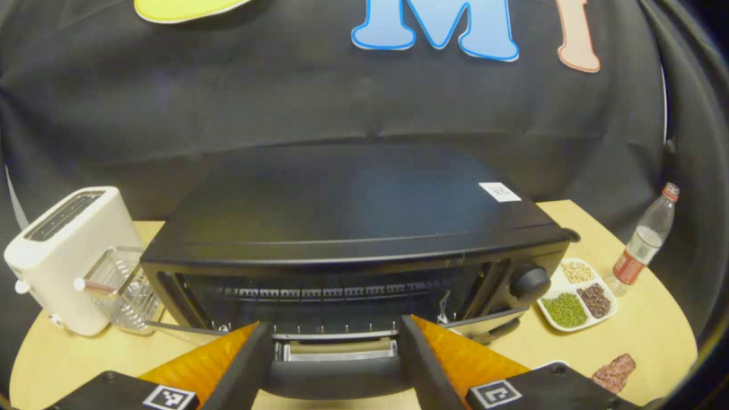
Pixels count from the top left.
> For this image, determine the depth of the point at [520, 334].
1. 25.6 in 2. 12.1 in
2
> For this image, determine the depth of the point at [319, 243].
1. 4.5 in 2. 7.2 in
2
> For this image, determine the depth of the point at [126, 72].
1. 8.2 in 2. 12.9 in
2
